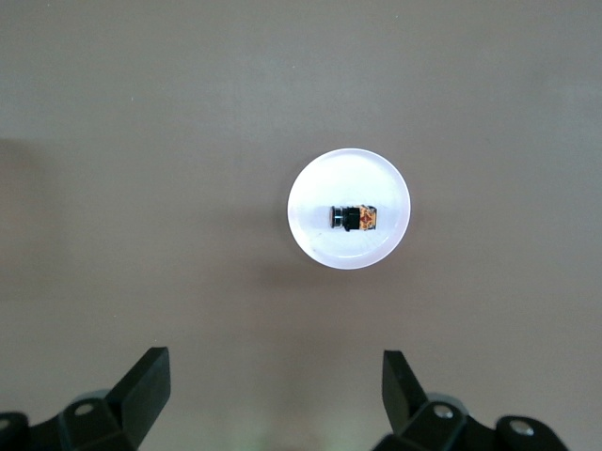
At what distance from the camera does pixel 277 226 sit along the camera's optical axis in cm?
57.2

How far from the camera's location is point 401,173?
0.554m

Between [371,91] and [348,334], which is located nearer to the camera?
[371,91]

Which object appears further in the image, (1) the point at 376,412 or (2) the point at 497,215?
(1) the point at 376,412

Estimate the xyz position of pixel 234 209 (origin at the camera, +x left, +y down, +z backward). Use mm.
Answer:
(107, -26, -567)

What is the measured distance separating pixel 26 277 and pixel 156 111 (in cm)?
35.0

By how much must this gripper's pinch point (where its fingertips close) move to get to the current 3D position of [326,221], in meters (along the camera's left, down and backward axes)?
(-0.047, -0.069, -0.402)

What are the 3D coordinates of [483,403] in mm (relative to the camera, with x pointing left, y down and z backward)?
(-316, 311, -634)

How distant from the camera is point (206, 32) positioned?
51.4 centimetres

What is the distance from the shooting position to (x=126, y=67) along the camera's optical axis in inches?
20.62

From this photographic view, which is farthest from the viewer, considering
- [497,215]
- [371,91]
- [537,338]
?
[537,338]

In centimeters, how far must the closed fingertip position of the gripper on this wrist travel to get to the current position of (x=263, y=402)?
53.6

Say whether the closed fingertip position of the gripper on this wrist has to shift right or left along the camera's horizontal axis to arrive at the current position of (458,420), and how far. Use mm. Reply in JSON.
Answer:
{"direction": "right", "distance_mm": 54}

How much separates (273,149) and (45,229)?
38.5 centimetres

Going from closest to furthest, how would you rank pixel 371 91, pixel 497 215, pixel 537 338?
pixel 371 91 < pixel 497 215 < pixel 537 338

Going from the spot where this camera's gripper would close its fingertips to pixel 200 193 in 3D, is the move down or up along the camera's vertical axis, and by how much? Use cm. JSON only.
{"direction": "up", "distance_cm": 11.2}

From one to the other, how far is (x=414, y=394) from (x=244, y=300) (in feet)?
1.657

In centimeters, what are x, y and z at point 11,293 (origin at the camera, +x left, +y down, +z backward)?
(48.1, 11.0, -59.5)

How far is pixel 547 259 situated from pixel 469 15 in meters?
0.393

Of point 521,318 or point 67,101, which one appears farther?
point 521,318

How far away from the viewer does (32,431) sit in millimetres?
104

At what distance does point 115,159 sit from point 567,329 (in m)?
0.782

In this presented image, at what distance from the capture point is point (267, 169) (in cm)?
55.4

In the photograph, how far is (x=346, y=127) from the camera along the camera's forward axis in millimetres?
541

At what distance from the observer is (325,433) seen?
647 mm

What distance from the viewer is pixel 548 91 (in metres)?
0.529

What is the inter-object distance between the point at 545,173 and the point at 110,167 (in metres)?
0.666
